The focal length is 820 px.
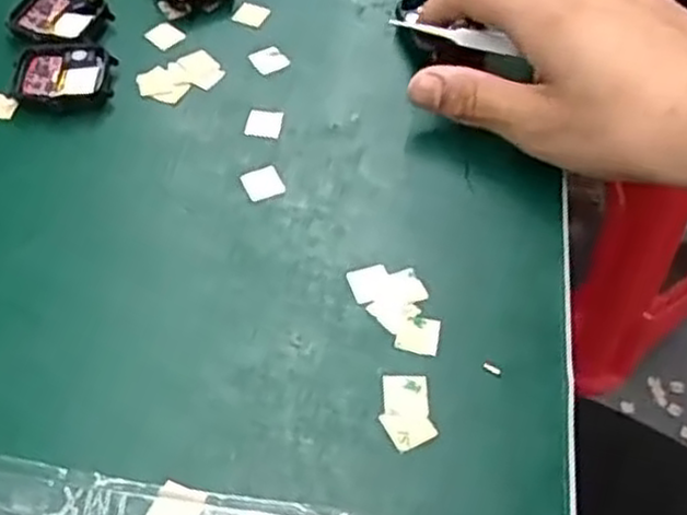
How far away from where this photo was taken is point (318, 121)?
0.38 metres

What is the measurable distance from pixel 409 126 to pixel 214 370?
0.15 m

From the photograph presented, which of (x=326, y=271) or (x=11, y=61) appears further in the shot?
(x=11, y=61)

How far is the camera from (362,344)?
307mm

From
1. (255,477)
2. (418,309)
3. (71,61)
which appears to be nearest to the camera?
(255,477)

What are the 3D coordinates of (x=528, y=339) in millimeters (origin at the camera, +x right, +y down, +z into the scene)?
(68, 30, 310)

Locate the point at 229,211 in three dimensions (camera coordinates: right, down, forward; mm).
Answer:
(-49, -19, 344)

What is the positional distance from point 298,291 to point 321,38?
15.0 cm

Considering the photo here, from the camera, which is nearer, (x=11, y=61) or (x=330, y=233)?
(x=330, y=233)

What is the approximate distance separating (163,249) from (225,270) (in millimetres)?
28

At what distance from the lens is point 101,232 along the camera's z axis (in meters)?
0.33

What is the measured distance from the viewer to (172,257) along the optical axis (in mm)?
327

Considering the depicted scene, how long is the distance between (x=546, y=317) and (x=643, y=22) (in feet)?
0.39

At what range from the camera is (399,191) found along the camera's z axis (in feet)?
1.15

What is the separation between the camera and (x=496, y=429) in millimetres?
290

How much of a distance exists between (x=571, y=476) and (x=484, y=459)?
0.096 ft

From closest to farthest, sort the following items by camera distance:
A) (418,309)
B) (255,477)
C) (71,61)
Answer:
1. (255,477)
2. (418,309)
3. (71,61)

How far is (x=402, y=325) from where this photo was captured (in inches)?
12.30

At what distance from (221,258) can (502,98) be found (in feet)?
0.44

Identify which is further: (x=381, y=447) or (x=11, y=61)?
(x=11, y=61)

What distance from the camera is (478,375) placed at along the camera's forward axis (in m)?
0.30

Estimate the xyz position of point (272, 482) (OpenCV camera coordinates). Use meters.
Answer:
(-0.024, 0.076, 0.274)

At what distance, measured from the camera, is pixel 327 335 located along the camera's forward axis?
1.012 ft
